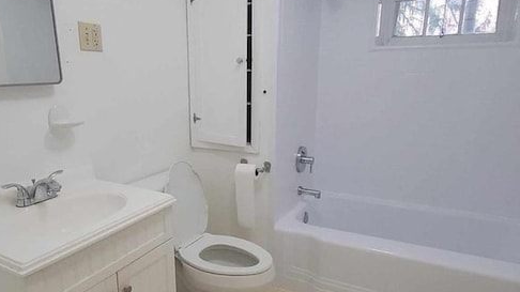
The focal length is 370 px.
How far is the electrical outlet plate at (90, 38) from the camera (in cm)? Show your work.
Endpoints: (90, 22), (90, 52)
Real size: about 12.8 cm
Apparent size = 52 - 22 = 30 px
Distance = focal length * real size / apparent size = 370 * 12.8 / 30 = 157.9 cm
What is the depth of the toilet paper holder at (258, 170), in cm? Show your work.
Endpoints: (239, 163), (271, 167)
Real size: about 17.9 cm
Apparent size = sqrt((271 - 239)^2 + (167 - 163)^2) = 32 px
Distance = focal length * real size / apparent size = 370 * 17.9 / 32 = 207.0 cm
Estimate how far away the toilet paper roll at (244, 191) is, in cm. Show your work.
Endpoints: (245, 162), (245, 228)
Real size: about 37.2 cm
Apparent size = 228 - 162 = 66 px
Distance = focal length * real size / apparent size = 370 * 37.2 / 66 = 208.5 cm
